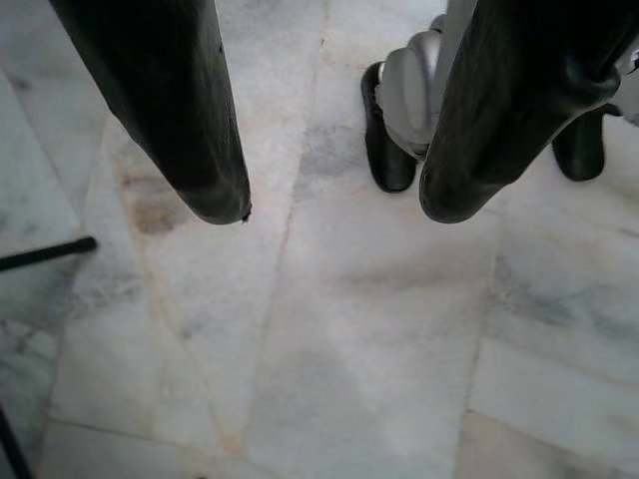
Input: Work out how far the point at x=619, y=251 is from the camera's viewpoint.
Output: about 22.8 in
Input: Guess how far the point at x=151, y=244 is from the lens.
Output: about 24.7 in
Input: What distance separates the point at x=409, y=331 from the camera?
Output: about 23.6 in
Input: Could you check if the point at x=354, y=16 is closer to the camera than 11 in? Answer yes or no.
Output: no
